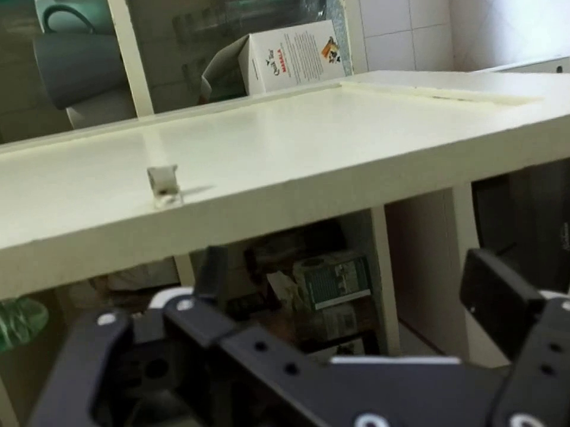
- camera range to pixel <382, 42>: 92.6 centimetres
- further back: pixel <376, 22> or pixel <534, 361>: pixel <376, 22>
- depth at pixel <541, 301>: 12.8 centimetres
